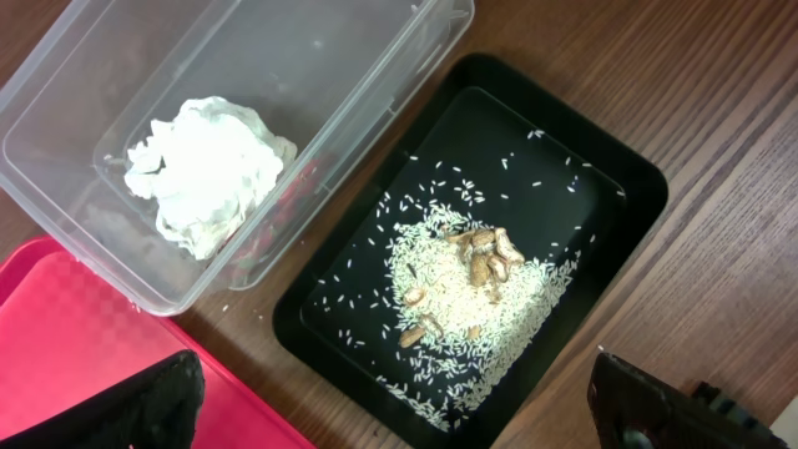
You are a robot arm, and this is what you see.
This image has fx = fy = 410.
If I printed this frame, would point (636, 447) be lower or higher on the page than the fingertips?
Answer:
lower
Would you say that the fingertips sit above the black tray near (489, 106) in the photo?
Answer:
no
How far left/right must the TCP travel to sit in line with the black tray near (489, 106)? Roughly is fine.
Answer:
right: 0.08 m
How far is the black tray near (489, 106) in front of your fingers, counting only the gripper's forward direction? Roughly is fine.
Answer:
0.28 m
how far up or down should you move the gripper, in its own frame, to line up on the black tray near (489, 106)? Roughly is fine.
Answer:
up: 0.02 m
